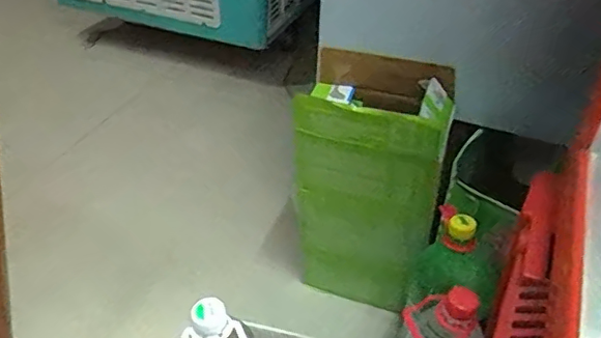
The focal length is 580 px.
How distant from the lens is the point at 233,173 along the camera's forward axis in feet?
4.410

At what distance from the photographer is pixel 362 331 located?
98.1cm

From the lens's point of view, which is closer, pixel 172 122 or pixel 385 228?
pixel 385 228

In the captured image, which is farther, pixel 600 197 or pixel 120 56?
pixel 120 56

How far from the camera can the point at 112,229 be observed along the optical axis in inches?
39.60

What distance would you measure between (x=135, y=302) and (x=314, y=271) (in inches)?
11.35

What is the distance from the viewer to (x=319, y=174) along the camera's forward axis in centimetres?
78.9

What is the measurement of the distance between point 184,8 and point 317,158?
0.742m

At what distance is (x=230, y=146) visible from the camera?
4.505ft

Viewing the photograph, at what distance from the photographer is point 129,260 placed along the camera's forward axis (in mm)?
968

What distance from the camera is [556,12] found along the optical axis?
0.479m

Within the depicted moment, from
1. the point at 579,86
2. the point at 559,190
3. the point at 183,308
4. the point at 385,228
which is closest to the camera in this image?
the point at 559,190

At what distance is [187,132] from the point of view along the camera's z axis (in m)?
1.437

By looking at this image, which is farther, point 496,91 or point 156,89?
point 156,89

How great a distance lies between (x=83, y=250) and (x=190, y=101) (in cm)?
55.3

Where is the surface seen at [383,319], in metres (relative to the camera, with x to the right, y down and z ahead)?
(0.136, 0.245, 0.941)

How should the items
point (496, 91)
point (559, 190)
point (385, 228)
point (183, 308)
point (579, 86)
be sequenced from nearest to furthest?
1. point (559, 190)
2. point (579, 86)
3. point (496, 91)
4. point (385, 228)
5. point (183, 308)

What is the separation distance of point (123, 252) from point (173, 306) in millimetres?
157

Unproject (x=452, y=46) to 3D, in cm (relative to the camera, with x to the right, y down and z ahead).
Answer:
(18.8, -15.2, 71.5)

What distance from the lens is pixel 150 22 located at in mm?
1417

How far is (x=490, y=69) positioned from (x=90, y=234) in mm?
708

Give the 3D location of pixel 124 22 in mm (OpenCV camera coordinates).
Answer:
(-435, -363, 1434)

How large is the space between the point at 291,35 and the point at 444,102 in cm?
73.5
